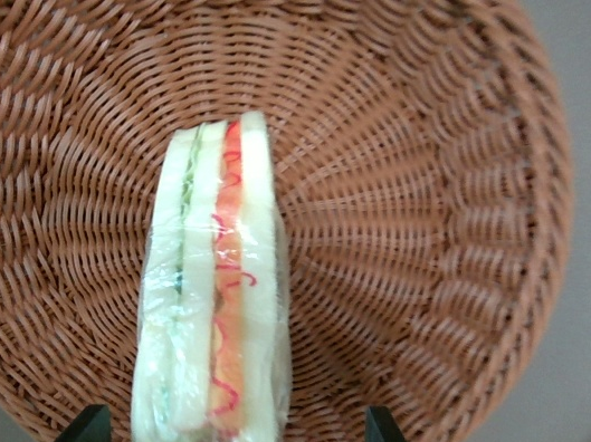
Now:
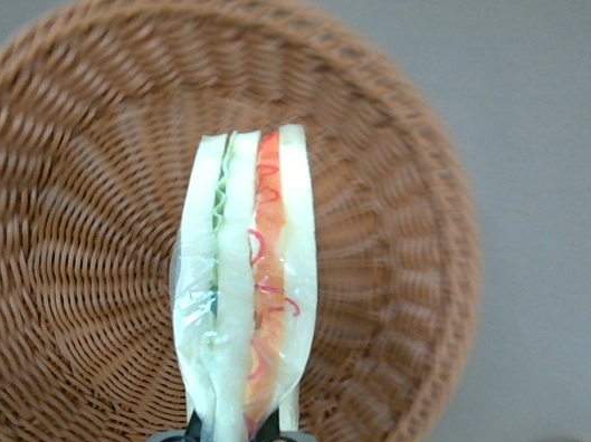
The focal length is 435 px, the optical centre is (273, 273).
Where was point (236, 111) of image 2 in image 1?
[271, 28]
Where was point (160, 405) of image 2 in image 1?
hidden
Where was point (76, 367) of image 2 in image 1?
[99, 336]
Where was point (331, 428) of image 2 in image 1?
[387, 396]
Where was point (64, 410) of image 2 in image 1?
[88, 383]
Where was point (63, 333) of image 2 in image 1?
[83, 298]
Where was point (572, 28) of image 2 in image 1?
out of view
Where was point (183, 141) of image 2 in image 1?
[211, 68]
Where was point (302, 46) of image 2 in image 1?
out of view
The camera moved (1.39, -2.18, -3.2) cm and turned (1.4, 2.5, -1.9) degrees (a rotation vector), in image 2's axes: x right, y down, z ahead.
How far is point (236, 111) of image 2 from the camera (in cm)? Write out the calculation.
In image 1: (271, 28)
Lens distortion: small
With the camera's turn undone = (271, 28) rotated by (-1.4, -2.5, 1.9) degrees = (260, 41)
Shift in y = 41 - 111 = -70 px
Pixels from centre = 41 - 273 = -232 px
Depth = (focal length × move down - pixels from centre × move ahead) / shift = (435 × (-2.18) - (-232) × (-3.2)) / (-70) = (-948.3 - 742.4) / (-70) = -1690.7 / (-70) = 24.2 cm
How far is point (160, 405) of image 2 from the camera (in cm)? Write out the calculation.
In image 1: hidden, so can't triangulate
Depth ≈ 28.1 cm
